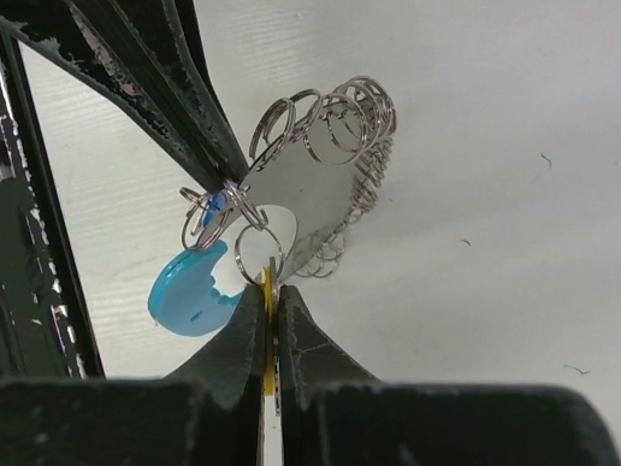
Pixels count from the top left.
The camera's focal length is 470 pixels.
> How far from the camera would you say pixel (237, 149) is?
12.4 cm.
